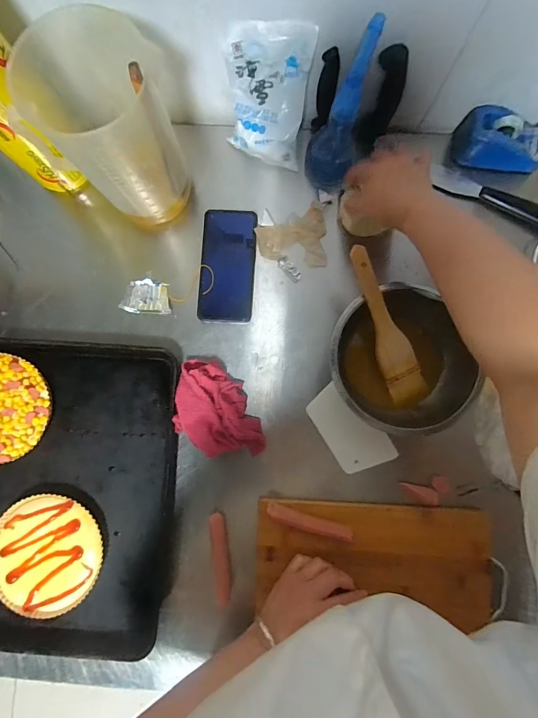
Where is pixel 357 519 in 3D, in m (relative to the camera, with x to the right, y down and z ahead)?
(0.116, 0.209, 0.465)

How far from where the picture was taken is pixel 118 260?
0.74 m

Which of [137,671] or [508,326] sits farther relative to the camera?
[137,671]

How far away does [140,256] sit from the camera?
0.72 m

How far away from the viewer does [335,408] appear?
491mm

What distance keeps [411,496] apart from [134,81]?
547 mm

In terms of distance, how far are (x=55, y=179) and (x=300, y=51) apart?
0.36m

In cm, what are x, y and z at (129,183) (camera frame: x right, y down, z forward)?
(-16.5, -20.7, 41.7)

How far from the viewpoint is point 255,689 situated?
25.6 cm

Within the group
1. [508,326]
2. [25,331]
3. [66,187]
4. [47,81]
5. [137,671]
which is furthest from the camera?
[25,331]

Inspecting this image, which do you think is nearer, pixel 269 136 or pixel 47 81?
pixel 47 81

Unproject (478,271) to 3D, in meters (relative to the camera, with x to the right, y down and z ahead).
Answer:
(0.197, -0.082, 0.333)

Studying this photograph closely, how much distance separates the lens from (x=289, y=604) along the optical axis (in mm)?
424

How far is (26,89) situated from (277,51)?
0.28 m

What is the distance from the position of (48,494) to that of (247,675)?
13.87 inches

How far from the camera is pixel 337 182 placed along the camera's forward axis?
52.1cm

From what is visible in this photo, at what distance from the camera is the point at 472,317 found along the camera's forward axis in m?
0.34

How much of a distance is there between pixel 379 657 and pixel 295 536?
0.24m

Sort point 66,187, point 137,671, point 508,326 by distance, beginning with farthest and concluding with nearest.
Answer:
point 66,187 > point 137,671 > point 508,326

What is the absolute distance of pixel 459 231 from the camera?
1.135ft

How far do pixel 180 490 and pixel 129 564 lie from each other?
4.70 inches

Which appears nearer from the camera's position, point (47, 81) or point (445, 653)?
point (445, 653)

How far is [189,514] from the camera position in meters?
0.50
